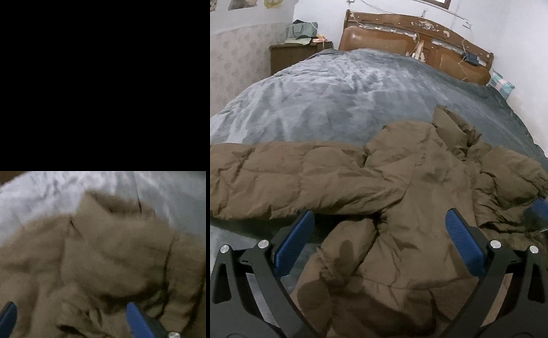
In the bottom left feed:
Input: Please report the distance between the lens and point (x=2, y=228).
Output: around 43.2 cm
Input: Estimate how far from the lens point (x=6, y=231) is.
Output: around 41.9 cm
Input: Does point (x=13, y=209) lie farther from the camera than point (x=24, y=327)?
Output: yes
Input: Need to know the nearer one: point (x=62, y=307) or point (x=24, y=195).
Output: point (x=62, y=307)
